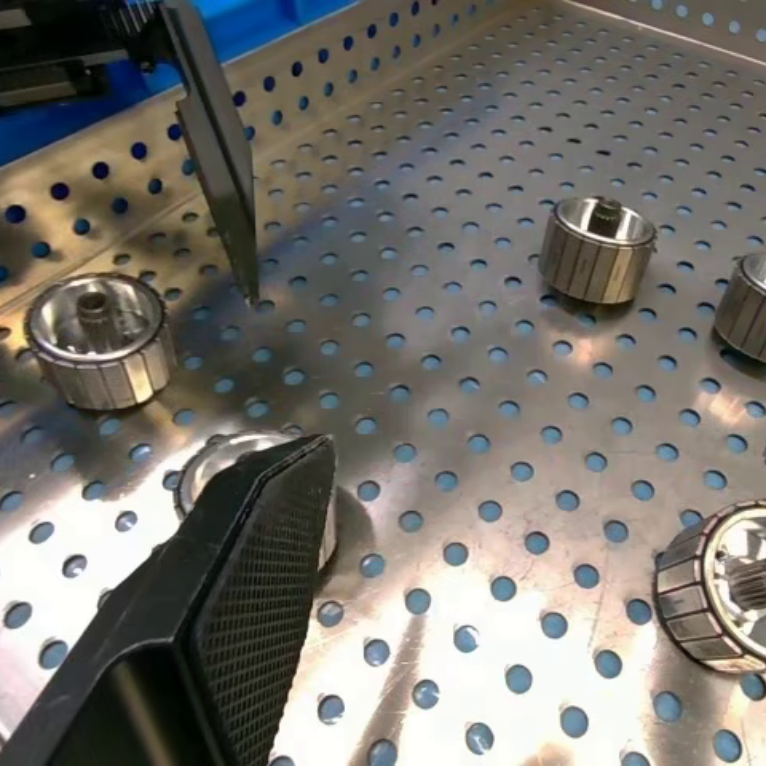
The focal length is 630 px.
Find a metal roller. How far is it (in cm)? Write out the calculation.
Location: (597, 251)
Opposite edges: (547, 236), (647, 263)
Size in the image = sqrt((647 - 547)^2 + (263 - 236)^2) = 104 px
Physical size ≈ 3.4 cm
Depth = focal length * physical size / size in the image = 630 * 3.4 / 104 = 20.6 cm
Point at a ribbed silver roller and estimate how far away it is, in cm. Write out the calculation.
Location: (96, 334)
Opposite edges: (86, 274), (112, 409)
Size in the image = sqrt((112 - 86)^2 + (409 - 274)^2) = 137 px
Physical size ≈ 4.1 cm
Depth = focal length * physical size / size in the image = 630 * 4.1 / 137 = 18.9 cm
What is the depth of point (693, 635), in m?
0.143
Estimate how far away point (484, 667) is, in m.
0.147
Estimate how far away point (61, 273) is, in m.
0.212
